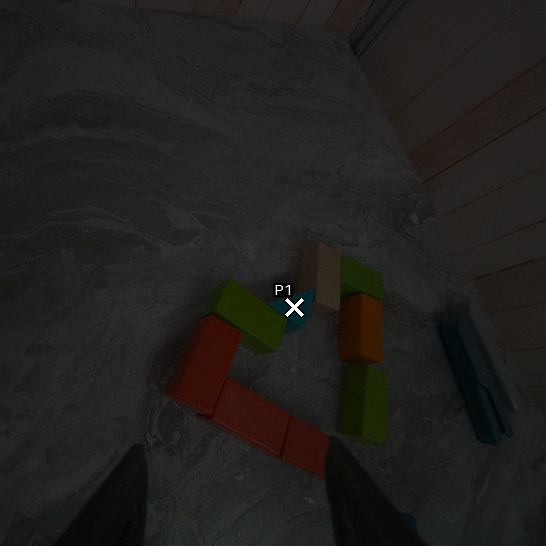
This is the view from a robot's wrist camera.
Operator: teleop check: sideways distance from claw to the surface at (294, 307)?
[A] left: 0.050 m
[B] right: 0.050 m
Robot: B
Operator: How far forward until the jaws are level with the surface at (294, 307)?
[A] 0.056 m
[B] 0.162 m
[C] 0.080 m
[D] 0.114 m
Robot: B
